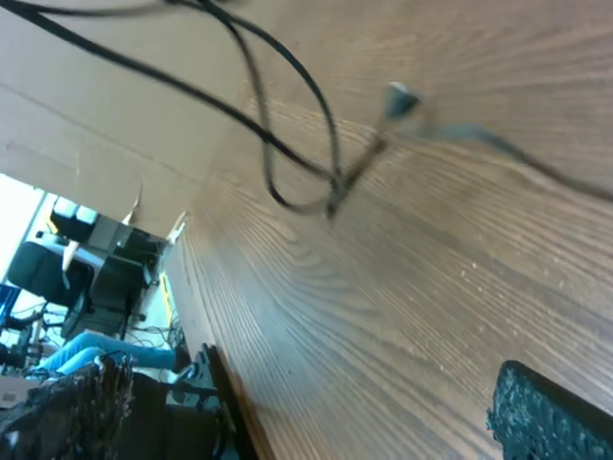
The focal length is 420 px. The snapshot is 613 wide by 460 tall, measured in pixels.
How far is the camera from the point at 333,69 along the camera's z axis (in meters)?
0.622

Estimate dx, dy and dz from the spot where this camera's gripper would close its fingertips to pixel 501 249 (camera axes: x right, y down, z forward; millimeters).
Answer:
(141, -20, 205)

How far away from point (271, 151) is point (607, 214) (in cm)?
52.3

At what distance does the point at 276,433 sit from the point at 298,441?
36 mm

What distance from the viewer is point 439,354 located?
1.013 feet

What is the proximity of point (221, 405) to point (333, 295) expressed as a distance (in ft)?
0.608

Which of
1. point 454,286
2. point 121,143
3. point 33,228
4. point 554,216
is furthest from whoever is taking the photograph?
point 33,228

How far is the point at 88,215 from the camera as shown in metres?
1.313

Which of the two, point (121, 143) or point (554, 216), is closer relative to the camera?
point (554, 216)

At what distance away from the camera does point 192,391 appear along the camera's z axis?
46.8 centimetres

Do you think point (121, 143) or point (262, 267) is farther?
point (121, 143)

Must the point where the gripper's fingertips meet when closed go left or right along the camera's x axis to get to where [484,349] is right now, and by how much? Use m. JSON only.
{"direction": "right", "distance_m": 0.121}

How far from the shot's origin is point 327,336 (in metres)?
0.415

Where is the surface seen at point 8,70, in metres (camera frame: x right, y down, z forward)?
(-0.513, -0.274, 0.718)

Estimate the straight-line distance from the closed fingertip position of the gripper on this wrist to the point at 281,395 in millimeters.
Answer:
372

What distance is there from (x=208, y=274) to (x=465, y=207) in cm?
48.7

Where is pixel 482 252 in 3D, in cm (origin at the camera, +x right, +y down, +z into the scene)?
(13.4, 1.7, 31.1)

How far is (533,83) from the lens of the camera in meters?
0.330

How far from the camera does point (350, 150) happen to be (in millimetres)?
506

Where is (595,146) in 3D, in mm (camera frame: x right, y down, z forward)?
(195, -56, 272)

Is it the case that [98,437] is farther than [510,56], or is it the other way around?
[510,56]

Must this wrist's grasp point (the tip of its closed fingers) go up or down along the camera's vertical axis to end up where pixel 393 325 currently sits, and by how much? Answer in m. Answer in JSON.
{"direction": "down", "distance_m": 0.047}

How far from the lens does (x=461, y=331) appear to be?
0.301 meters

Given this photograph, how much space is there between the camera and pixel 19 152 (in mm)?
761

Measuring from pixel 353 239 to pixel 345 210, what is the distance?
0.044 metres

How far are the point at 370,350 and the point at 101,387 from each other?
1.004 ft

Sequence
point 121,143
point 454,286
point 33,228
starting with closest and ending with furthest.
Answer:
point 454,286 → point 121,143 → point 33,228
